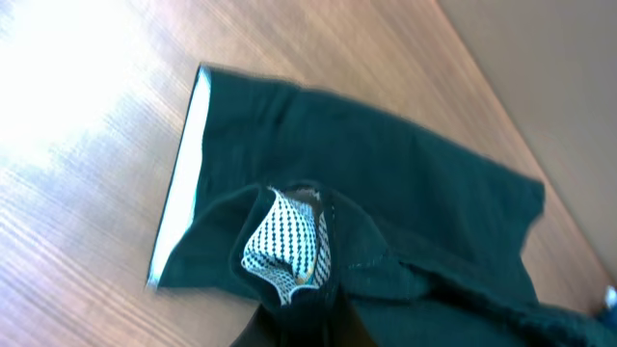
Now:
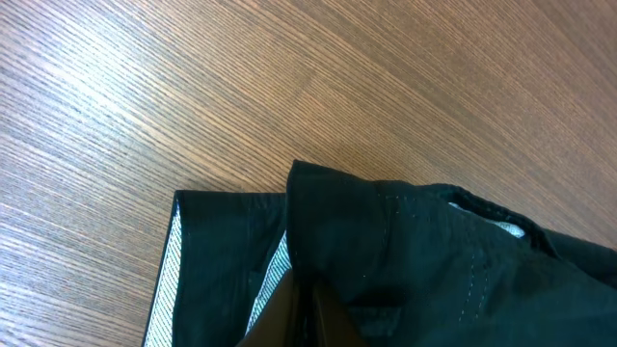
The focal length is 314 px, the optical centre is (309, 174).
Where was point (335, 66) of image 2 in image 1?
[279, 76]
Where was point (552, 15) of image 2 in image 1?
[435, 82]
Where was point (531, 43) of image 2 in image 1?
[419, 96]
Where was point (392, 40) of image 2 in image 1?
[322, 69]
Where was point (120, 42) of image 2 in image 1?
[130, 21]
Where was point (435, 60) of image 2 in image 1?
[350, 90]
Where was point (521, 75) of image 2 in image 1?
[410, 115]
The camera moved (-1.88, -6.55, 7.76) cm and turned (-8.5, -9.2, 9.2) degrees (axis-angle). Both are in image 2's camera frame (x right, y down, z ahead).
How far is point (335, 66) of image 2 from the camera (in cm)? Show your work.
Same point in image 1: (279, 76)
Lens distortion: small
Without the rotation = (279, 76) rotated by (8.5, 9.2, -9.2) degrees = (309, 25)
Parallax in y = 25 - 66 = -41 px
Pixels from centre = 25 - 174 = -149 px
Depth = (focal length * move down - pixels from centre * move ahead) / parallax = (314 * (-6.55) - (-149) * 7.76) / (-41) = (-2056.7 - (-1156.24)) / (-41) = -900.46 / (-41) = 22.0 cm
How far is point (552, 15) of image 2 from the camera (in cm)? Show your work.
Same point in image 1: (435, 82)
Lens distortion: small
Without the rotation = (435, 82) rotated by (8.5, 9.2, -9.2) degrees = (485, -8)
Parallax in x = 485 - 552 = -67 px
Pixels from centre = 485 - 309 = 176 px
Depth = (focal length * move right - pixels from centre * move ahead) / parallax = (314 * (-1.88) - 176 * 7.76) / (-67) = (-590.32 - 1365.76) / (-67) = -1956.08 / (-67) = 29.2 cm
